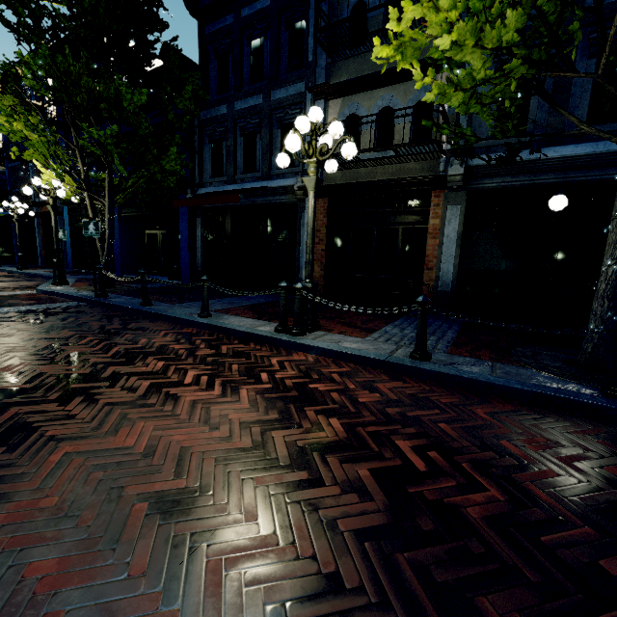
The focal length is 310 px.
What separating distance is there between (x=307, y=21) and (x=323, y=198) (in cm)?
506

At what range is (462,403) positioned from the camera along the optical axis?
324 centimetres

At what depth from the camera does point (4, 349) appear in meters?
4.32

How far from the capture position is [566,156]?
20.1ft

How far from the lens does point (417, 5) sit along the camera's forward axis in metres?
3.49

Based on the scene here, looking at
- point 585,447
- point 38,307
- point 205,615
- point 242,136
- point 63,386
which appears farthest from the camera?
point 242,136

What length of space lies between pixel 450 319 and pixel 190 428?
20.9 ft

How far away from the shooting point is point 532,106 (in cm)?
662

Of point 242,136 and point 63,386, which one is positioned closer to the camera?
point 63,386

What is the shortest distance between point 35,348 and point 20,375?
1.16 metres

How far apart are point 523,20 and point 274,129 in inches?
327

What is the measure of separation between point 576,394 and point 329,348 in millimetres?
2819

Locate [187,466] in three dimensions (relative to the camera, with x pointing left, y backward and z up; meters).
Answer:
(0.83, -2.12, -1.08)

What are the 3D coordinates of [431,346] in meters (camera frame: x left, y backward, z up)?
(-1.93, -4.84, -0.60)

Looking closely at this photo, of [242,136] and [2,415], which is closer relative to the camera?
[2,415]

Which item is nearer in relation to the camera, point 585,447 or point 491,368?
point 585,447

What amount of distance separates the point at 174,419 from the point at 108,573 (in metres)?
1.34

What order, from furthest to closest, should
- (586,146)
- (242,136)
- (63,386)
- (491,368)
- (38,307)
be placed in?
(242,136), (38,307), (586,146), (491,368), (63,386)

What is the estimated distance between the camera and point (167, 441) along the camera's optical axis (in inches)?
94.1

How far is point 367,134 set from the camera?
8695 millimetres

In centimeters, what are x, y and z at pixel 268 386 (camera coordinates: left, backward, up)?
(45, -346, -87)

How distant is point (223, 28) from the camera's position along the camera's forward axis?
429 inches

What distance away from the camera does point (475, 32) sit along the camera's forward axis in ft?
10.8
